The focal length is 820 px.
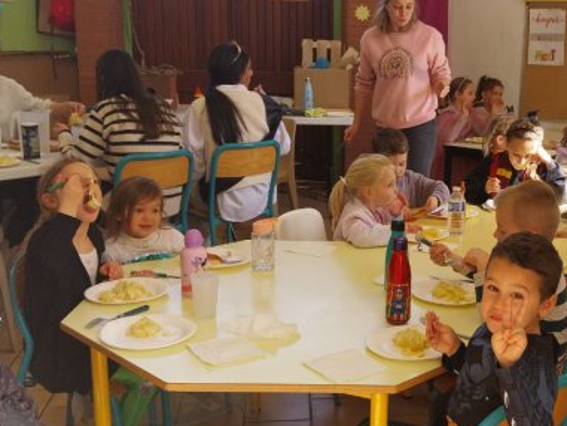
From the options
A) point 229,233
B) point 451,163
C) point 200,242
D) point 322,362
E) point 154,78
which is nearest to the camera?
point 322,362

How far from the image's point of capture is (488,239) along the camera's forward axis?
3.21m

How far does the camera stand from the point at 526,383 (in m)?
1.80

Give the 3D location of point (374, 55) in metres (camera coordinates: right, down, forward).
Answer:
(0.53, -0.91, 4.77)

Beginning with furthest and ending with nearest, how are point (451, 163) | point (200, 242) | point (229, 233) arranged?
point (451, 163) → point (229, 233) → point (200, 242)

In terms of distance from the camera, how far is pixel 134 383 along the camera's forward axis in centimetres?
271

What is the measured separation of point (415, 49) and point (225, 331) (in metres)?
2.86

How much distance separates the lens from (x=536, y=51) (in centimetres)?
702

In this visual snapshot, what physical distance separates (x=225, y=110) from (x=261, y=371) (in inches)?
100.0

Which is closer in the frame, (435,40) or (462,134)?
(435,40)

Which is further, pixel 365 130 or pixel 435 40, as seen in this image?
pixel 365 130

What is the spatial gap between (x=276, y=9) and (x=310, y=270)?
532 centimetres

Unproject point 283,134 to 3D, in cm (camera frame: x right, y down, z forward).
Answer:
(0, -47, 502)

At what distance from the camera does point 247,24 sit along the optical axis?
25.4ft

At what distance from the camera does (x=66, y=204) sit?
2.70 metres

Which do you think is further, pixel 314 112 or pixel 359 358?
pixel 314 112

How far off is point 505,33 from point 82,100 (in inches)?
147

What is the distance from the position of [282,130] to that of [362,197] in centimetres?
175

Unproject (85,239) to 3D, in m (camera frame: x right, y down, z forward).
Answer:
(-0.64, 0.09, 2.78)

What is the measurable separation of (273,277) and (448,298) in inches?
24.2

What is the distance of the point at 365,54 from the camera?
483 cm

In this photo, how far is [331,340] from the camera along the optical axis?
222 cm

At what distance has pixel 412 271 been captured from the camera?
280 cm
